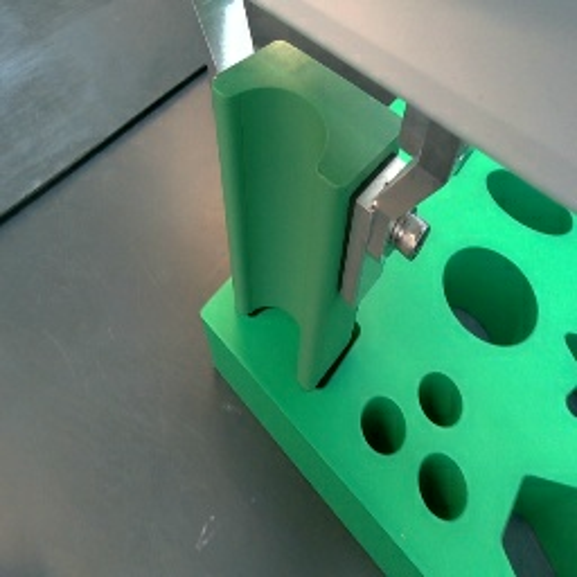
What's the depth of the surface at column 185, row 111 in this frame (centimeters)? Roughly 36.7 centimeters from the viewpoint.
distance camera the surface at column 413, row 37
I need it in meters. 0.068 meters.
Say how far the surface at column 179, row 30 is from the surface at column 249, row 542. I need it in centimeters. roughly 38.1 centimeters
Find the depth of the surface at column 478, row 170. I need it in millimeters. 249 millimeters or so.
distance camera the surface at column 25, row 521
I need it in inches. Somewhere near 7.8 inches.
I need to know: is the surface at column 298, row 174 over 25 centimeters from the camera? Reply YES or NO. NO.
